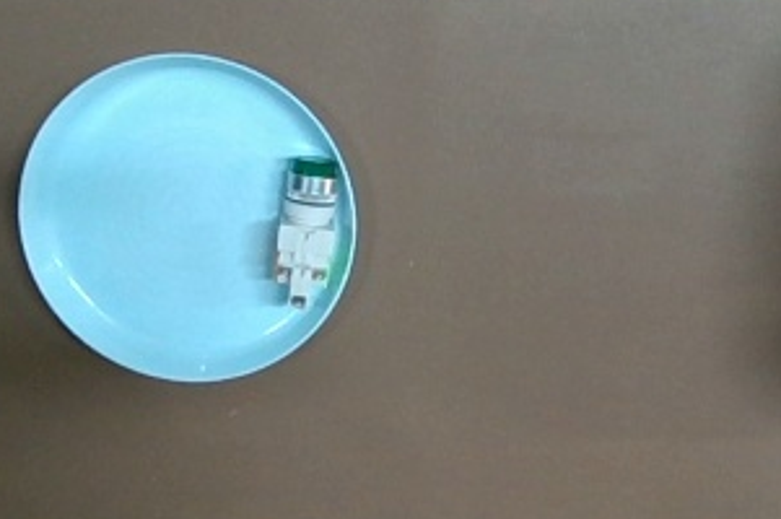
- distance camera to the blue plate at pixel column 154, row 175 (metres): 0.559
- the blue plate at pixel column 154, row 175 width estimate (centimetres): 18.5
